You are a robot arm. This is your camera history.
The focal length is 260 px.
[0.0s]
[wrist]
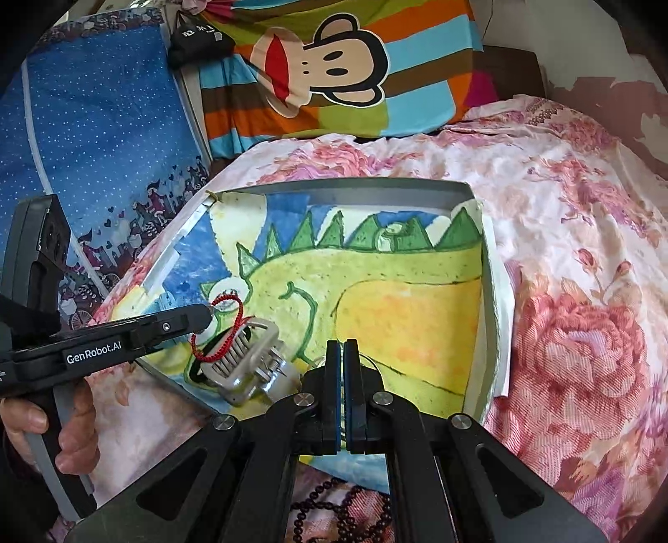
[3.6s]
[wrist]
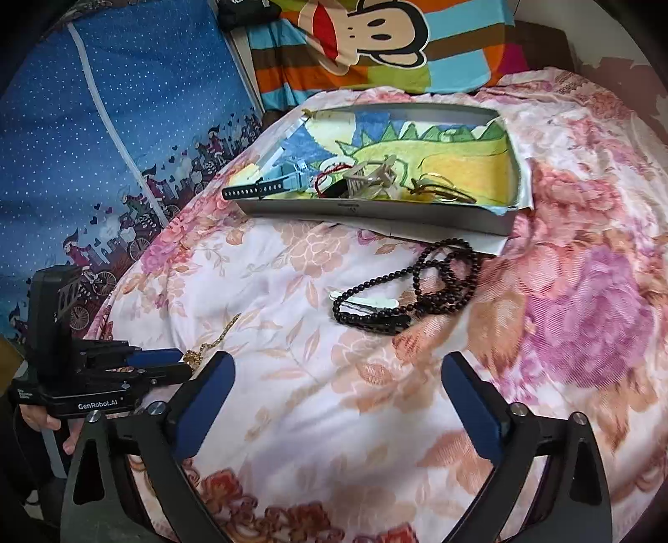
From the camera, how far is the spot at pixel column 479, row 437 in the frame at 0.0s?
Roughly 2.2 inches from the viewpoint.
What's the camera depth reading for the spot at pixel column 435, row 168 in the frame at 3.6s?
About 10.8 inches from the camera.
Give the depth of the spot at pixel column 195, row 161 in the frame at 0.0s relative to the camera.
Its depth is about 40.5 inches.
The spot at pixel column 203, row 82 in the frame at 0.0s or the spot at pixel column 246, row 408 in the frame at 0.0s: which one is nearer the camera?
the spot at pixel column 246, row 408 in the frame at 0.0s
